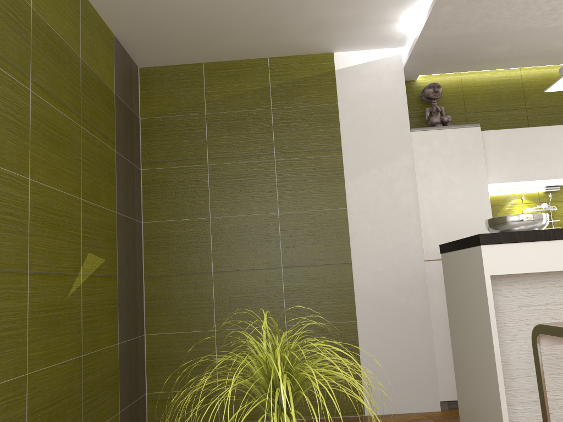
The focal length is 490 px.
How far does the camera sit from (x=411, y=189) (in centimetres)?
369

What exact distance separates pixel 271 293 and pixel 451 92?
2371 mm

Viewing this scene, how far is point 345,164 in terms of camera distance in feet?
12.3

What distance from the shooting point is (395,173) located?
12.2ft

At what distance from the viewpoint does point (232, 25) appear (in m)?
3.37

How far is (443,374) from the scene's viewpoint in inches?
137

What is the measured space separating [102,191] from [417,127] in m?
2.67

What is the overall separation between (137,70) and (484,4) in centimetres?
257

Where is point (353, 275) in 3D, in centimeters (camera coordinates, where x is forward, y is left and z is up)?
(361, -54, -47)

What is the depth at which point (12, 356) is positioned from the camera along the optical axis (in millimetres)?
1947

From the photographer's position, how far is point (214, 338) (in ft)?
11.7

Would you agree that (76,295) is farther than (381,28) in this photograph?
No

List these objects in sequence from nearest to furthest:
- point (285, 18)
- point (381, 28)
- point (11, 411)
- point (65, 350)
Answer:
point (11, 411)
point (65, 350)
point (285, 18)
point (381, 28)

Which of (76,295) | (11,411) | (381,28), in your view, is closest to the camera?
(11,411)

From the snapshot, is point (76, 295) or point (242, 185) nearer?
point (76, 295)

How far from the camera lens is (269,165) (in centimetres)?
375

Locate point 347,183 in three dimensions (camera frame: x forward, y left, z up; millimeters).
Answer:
(3716, -505, 212)

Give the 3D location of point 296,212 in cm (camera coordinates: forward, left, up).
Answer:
(369, -11, -1)

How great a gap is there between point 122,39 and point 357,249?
7.46 ft

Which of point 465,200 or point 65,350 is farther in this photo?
point 465,200

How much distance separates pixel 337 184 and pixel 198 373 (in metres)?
1.73

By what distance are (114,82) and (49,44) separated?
0.88 m

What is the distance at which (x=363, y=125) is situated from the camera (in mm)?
3778
